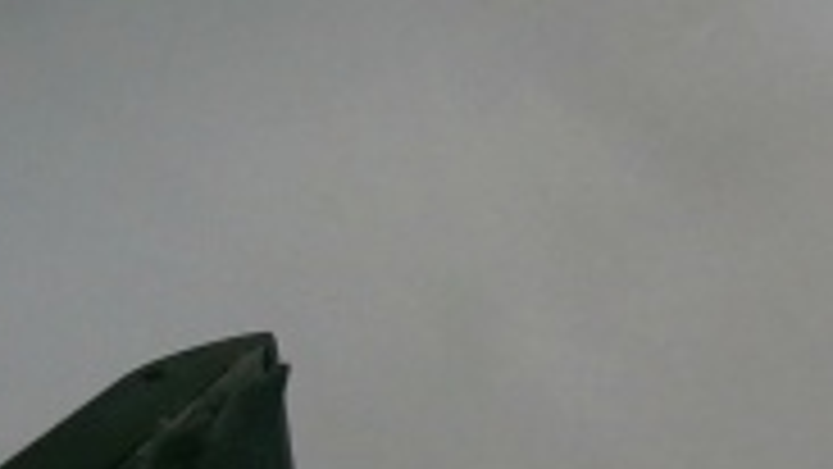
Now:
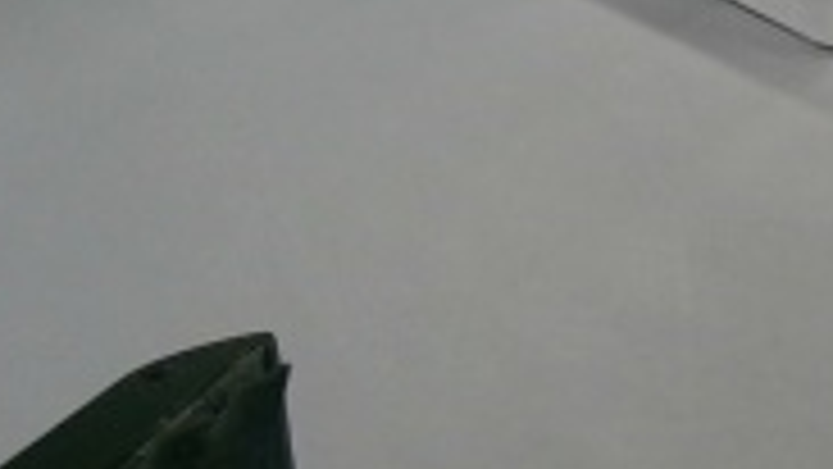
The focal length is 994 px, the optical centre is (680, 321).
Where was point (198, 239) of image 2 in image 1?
[331, 80]
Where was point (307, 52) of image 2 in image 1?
out of view
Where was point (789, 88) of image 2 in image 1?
out of view
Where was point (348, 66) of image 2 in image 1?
out of view
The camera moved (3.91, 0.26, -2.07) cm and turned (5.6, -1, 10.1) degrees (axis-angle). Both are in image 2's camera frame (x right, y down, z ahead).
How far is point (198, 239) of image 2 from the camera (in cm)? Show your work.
In image 1: (331, 80)
Lens distortion: small
With the camera's turn undone = (331, 80) rotated by (-5.6, 1, -10.1) degrees = (328, 243)
Disparity in x = 328 - 198 = 130 px
Pixels from centre = 328 - 680 = -352 px
Depth = (focal length * move right - pixels from centre * move ahead) / disparity = (994 * 3.91 - (-352) * (-2.07)) / 130 = (3886.54 - 728.64) / 130 = 3157.9 / 130 = 24.3 cm
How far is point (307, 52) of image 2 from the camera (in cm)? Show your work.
In image 1: out of view, so can't triangulate
Estimated depth: about 28.1 cm
